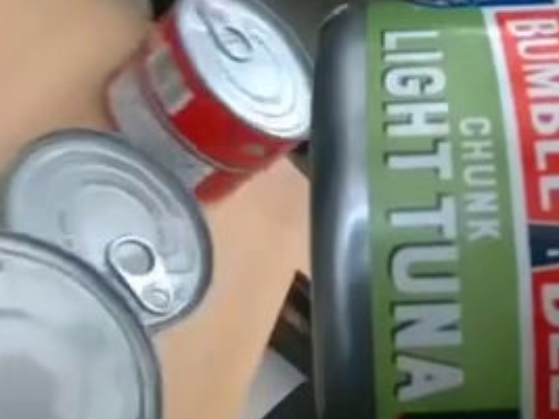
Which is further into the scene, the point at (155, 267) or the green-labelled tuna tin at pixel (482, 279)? The point at (155, 267)
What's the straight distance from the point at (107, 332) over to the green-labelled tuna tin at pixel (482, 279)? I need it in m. 0.164 m
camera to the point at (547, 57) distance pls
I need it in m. 0.073 m
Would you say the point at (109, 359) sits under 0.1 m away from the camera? No
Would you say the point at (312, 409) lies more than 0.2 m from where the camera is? No
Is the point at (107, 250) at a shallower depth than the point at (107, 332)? No
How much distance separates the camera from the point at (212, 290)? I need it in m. 0.333 m
